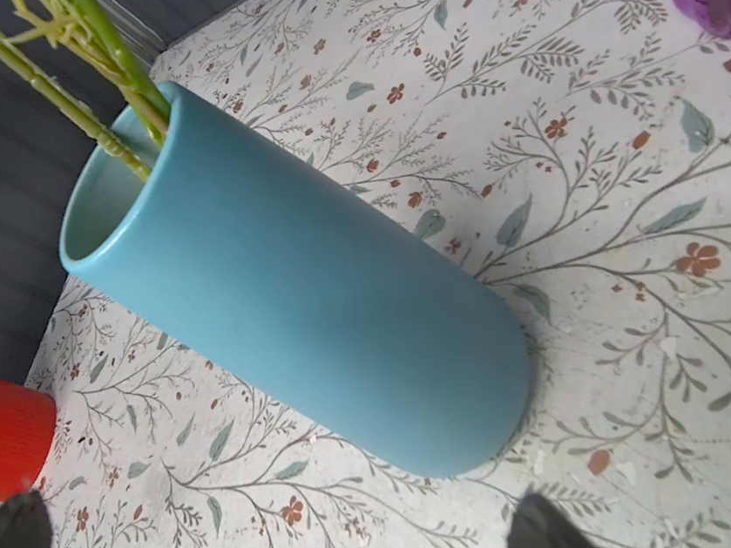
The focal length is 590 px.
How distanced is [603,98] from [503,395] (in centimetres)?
17.1

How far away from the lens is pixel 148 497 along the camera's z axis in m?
0.459

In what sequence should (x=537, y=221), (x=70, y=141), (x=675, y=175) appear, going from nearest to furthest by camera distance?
1. (x=675, y=175)
2. (x=537, y=221)
3. (x=70, y=141)

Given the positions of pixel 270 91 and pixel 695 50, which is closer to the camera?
pixel 695 50

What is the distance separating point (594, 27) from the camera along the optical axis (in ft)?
1.201

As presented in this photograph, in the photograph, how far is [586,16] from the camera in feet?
1.221

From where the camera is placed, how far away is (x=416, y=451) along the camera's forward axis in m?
0.283

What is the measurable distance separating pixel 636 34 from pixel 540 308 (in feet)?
0.523

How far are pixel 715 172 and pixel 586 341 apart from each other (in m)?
0.094

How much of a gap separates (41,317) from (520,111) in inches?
26.63

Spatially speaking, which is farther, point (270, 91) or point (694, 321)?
point (270, 91)

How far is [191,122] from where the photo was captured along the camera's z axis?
0.577 feet

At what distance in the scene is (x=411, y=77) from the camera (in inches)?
17.84

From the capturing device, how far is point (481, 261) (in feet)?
1.167

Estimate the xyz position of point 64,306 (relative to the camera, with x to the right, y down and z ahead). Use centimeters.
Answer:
(-38.3, 3.8, 70.3)

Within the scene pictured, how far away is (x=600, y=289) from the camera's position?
0.308 meters

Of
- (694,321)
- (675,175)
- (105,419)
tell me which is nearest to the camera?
(694,321)

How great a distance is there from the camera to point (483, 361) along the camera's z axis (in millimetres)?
273

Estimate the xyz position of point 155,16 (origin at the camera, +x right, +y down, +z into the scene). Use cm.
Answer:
(-32.8, -37.6, 83.7)

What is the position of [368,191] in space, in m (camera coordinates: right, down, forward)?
(-0.001, -0.059, 0.435)

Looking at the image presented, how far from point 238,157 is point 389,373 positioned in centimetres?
10.2

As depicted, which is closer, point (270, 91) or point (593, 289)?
point (593, 289)

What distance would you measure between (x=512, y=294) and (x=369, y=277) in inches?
5.35
